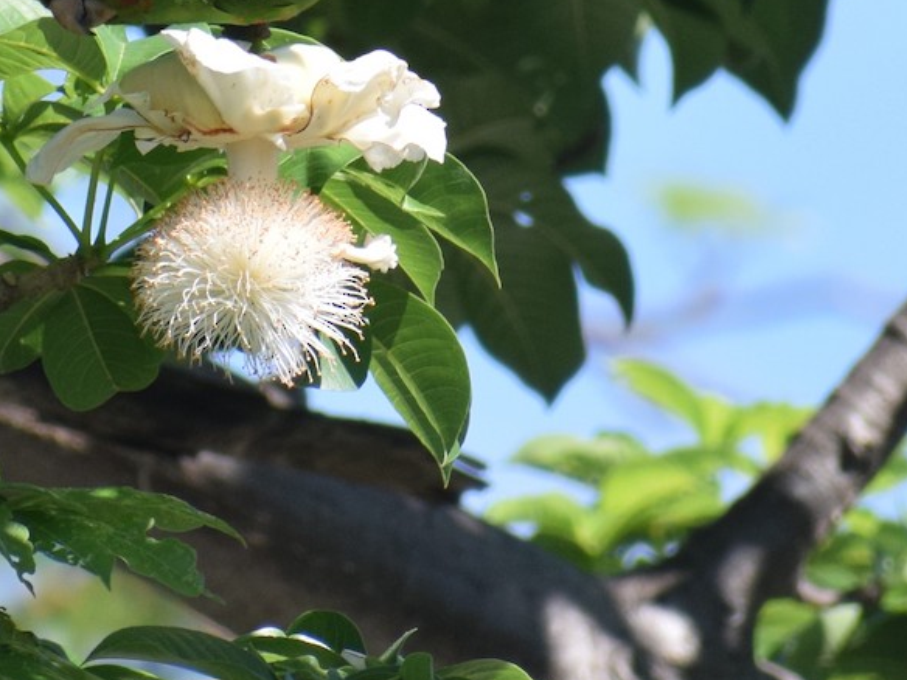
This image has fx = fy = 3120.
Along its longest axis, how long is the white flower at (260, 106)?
Probably 16 centimeters.
